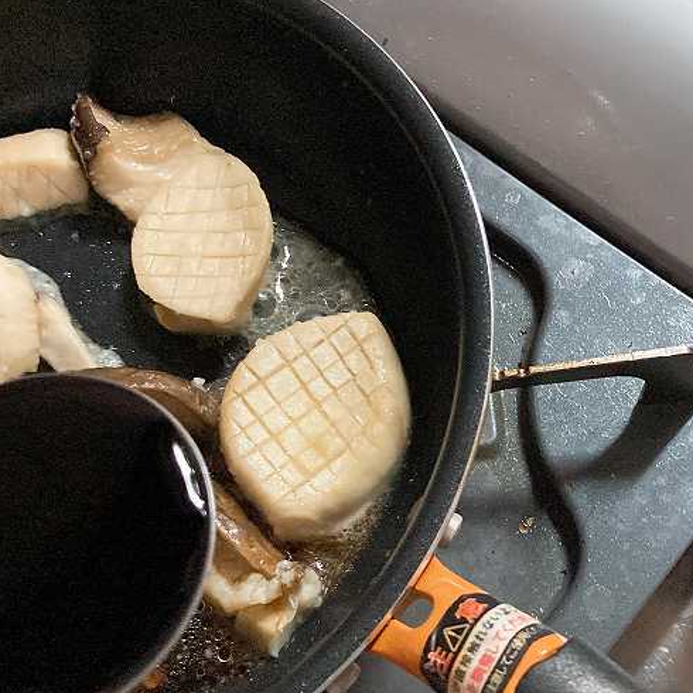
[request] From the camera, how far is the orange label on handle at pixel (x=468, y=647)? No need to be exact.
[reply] around 0.33 m
